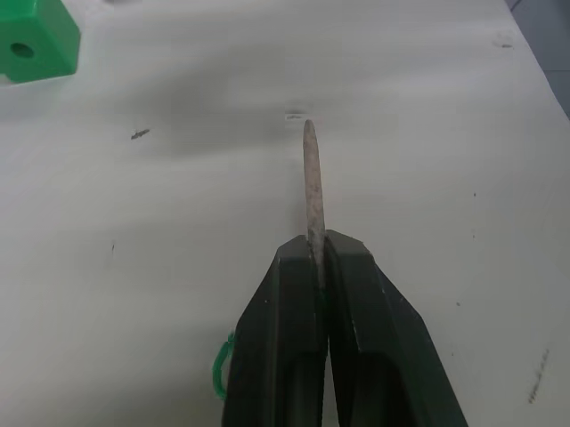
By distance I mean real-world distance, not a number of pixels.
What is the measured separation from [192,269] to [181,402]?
38 millimetres

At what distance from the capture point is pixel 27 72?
149 millimetres

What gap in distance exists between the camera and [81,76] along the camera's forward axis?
155mm

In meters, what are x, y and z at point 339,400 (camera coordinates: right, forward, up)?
(0.011, 0.071, -0.038)

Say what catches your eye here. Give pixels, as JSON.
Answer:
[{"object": "bare table", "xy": [427, 133]}]

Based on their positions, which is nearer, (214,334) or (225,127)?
(214,334)

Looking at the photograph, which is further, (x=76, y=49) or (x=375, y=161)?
(x=76, y=49)

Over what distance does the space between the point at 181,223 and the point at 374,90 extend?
9.3cm

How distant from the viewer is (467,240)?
11.3cm

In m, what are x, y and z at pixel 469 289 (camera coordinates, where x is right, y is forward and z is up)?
(0.056, 0.106, -0.023)

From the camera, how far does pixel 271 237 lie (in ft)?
0.375

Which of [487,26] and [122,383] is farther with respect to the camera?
[487,26]

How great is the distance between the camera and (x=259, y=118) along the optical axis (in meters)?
0.139

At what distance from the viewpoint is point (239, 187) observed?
124mm

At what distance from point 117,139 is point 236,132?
47mm

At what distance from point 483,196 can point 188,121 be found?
11.3 cm

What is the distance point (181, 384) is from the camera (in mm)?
96

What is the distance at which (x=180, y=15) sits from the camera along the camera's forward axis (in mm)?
171
